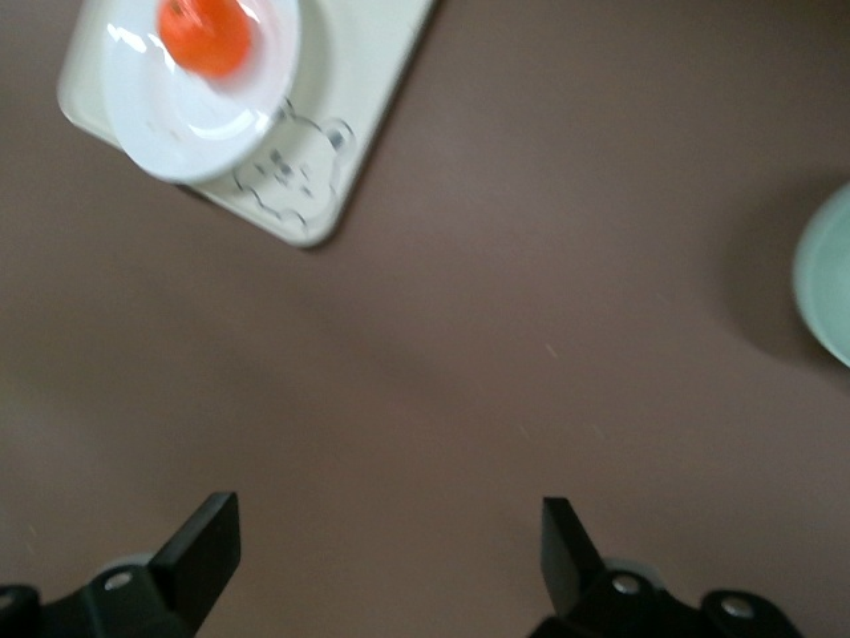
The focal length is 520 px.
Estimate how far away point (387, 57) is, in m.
0.424
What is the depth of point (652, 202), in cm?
35.3
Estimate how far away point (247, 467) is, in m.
0.469
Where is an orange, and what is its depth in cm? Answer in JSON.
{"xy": [205, 33], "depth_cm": 42.5}
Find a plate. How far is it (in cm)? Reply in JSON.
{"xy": [187, 126], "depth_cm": 49.8}
